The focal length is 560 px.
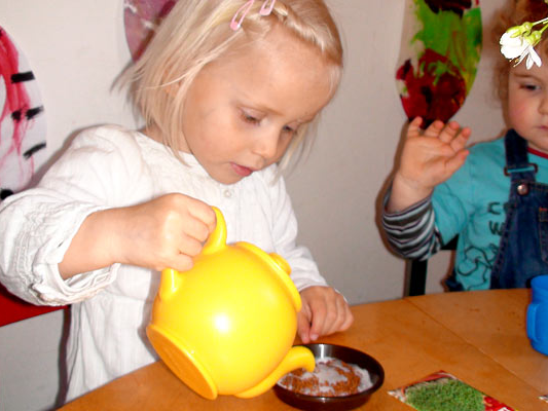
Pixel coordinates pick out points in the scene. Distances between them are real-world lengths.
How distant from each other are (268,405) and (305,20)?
57cm

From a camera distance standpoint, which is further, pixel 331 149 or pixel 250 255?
pixel 331 149

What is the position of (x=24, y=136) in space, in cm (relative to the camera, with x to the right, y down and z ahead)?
(-51, -14, 115)

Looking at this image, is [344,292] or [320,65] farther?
[344,292]

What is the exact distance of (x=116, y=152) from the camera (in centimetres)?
89

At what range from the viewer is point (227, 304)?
510 mm

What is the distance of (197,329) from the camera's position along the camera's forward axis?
51cm

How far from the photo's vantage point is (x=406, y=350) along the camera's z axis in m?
0.76

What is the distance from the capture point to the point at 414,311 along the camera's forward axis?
0.88 metres

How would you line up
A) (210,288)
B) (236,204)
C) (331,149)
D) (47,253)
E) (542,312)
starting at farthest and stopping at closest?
1. (331,149)
2. (236,204)
3. (542,312)
4. (47,253)
5. (210,288)

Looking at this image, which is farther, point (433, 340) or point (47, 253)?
point (433, 340)

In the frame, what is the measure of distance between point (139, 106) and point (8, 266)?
2.21ft

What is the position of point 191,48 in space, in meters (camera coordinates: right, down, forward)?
(-0.13, -0.24, 0.86)

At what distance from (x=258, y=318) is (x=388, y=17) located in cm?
136

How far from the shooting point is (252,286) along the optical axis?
0.52 meters

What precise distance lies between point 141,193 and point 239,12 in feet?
1.07

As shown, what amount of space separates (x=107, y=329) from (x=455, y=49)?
1427 millimetres

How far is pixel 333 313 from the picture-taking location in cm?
82

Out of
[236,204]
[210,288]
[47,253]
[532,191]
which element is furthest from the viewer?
[532,191]

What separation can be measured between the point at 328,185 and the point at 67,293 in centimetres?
114

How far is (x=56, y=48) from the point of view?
1.16m

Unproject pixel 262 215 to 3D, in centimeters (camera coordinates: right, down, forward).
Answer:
(-2, 2, 108)

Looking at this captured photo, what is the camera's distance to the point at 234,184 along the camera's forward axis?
1.05 meters
